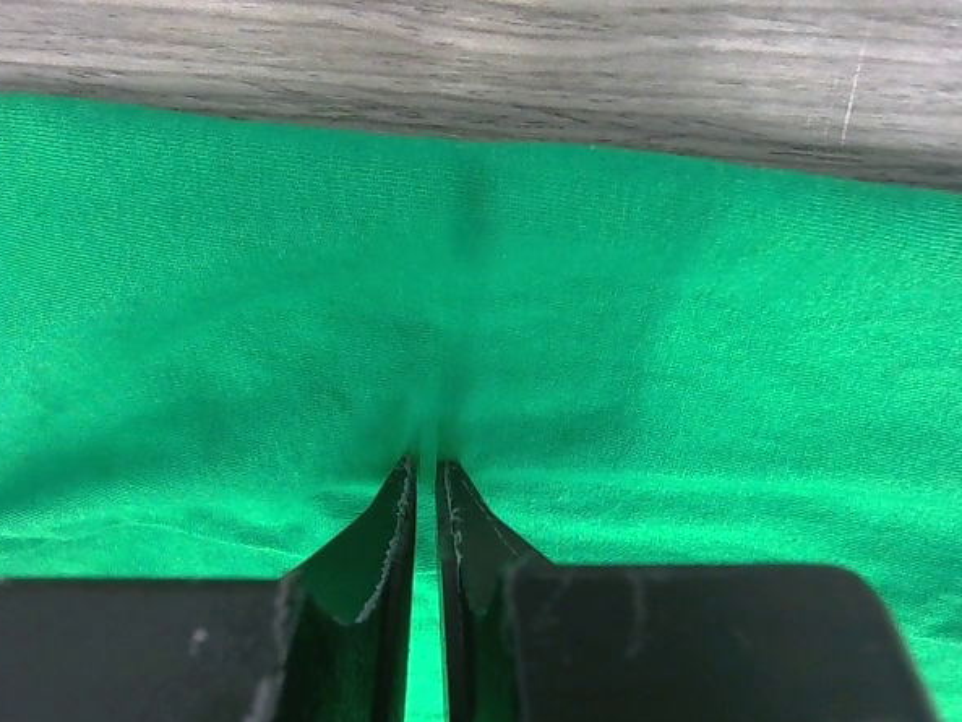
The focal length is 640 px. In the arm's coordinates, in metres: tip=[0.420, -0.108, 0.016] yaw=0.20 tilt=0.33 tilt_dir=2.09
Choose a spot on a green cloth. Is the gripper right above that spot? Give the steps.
Green cloth: at (195, 323)
Going straight down, the gripper lands at: (430, 470)
Error right in the image: about -0.050 m
Error up in the image: about 0.035 m
Image right, in the arm's axes = (cos(yaw), sin(yaw)) = (cos(0.20), sin(0.20)) = (0.980, 0.199)
Image up, in the arm's axes = (-sin(yaw), cos(yaw)) = (-0.199, 0.980)
Move = error right * image right + error up * image up = -0.050 * (0.980, 0.199) + 0.035 * (-0.199, 0.980) = (-0.056, 0.024) m
New position = tip + move = (0.420, -0.108) + (-0.056, 0.024) = (0.364, -0.084) m
Length of the move = sqrt((-0.056)^2 + 0.024^2) = 0.061 m
Lined up (within 0.02 m)? 0.061 >= 0.02, so no
